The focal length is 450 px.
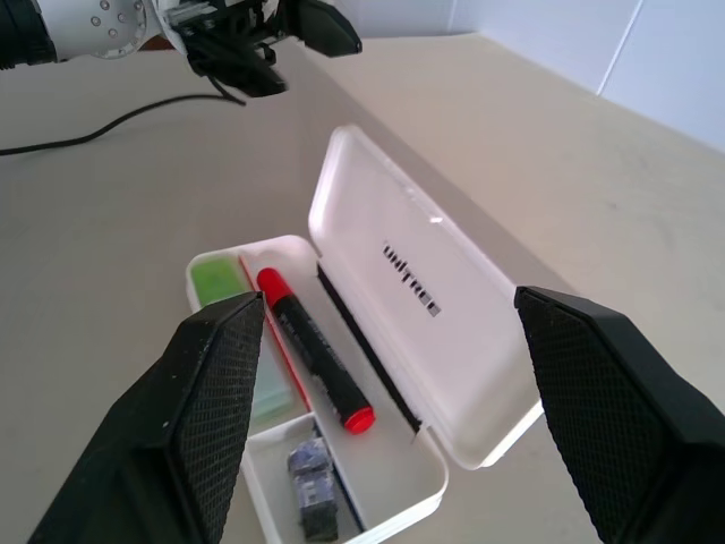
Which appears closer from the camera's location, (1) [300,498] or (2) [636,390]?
(2) [636,390]

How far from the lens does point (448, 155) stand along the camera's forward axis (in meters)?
0.48

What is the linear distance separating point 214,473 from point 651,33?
2.427 feet

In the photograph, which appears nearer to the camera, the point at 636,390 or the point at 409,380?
the point at 636,390

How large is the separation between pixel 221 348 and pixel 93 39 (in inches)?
11.77

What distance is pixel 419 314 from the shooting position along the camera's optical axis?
0.754 feet

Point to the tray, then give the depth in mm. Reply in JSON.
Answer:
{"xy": [391, 456], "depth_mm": 226}

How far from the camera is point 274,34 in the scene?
0.29m

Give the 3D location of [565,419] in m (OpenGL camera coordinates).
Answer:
(0.037, -0.026, -0.079)

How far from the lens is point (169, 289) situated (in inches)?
11.68

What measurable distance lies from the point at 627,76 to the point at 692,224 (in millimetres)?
303

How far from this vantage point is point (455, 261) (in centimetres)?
20.4

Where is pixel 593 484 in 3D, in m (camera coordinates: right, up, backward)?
(0.038, -0.034, -0.071)

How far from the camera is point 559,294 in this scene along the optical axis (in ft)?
0.30

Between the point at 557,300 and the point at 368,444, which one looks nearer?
the point at 557,300

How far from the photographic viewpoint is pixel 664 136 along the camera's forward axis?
0.59 meters

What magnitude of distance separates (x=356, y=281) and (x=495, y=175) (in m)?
0.26

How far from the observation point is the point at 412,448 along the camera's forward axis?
0.23 m
